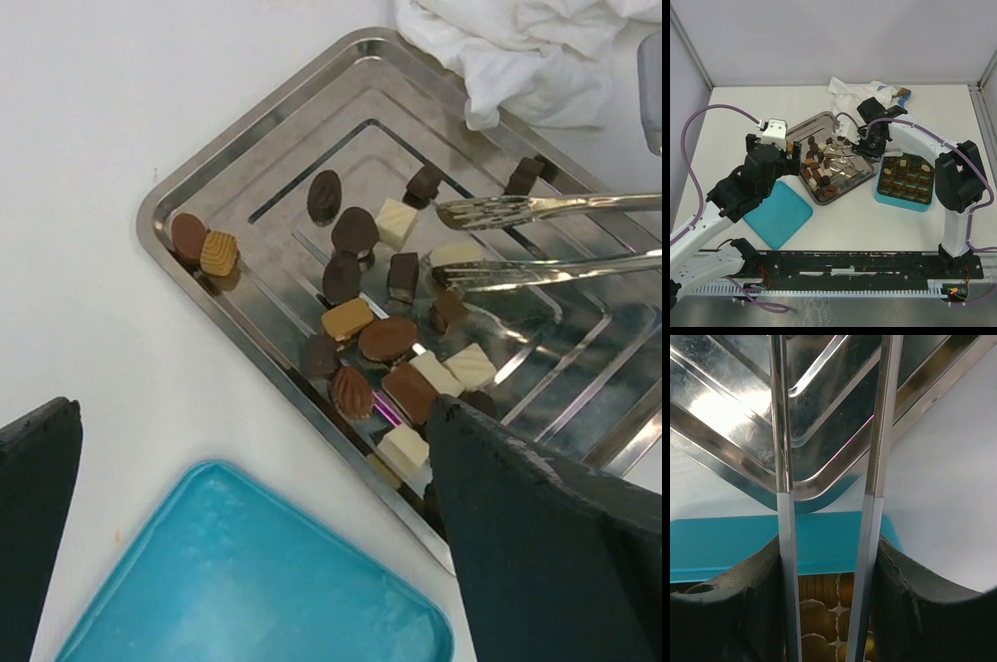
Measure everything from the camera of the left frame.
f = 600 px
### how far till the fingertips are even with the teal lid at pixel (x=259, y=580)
That'd be 0.030 m.

